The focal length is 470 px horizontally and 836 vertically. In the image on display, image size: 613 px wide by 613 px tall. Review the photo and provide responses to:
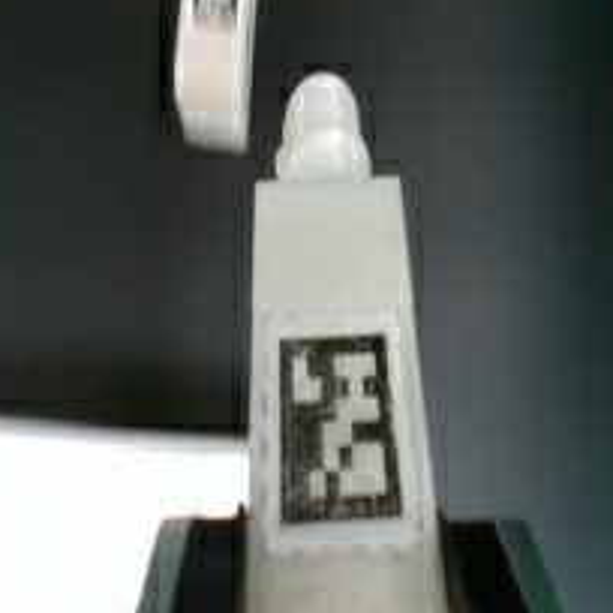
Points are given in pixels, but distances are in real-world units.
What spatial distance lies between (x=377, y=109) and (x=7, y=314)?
0.606 feet

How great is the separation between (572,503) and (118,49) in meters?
0.26

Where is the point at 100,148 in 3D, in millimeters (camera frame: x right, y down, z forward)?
(-99, -43, 229)

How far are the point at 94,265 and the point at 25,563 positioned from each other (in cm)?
8.0

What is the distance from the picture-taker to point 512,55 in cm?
25.0

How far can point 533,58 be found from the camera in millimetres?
251

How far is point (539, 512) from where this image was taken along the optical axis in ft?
0.77

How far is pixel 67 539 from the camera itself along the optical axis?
214 mm

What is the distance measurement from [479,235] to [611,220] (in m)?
0.07

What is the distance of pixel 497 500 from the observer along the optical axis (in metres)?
0.23

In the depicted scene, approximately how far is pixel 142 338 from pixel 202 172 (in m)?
0.05

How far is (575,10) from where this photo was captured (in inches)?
10.04

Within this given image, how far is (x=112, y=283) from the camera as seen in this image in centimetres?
22.5

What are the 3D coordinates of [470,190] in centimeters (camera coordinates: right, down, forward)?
(8.4, -3.3, 24.3)

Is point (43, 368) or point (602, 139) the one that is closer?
point (43, 368)

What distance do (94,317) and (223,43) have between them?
94 mm

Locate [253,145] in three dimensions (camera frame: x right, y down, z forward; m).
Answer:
(-0.026, -0.045, 0.235)

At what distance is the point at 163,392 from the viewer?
223mm

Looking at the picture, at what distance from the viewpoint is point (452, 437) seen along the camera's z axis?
233 millimetres
